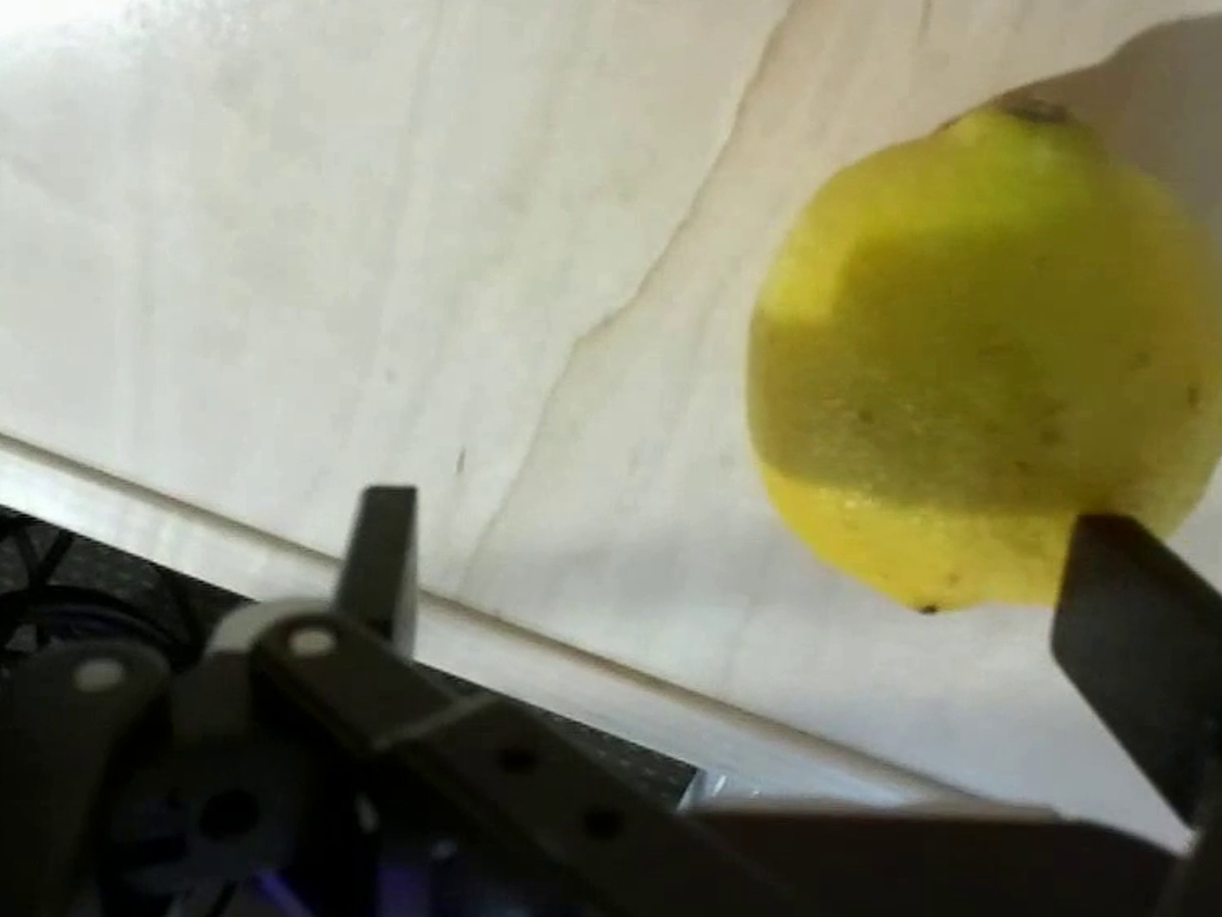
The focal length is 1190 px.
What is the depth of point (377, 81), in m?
0.216
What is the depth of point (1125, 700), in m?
0.145
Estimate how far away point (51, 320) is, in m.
0.257
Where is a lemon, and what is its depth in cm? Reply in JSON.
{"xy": [987, 349], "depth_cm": 15.7}
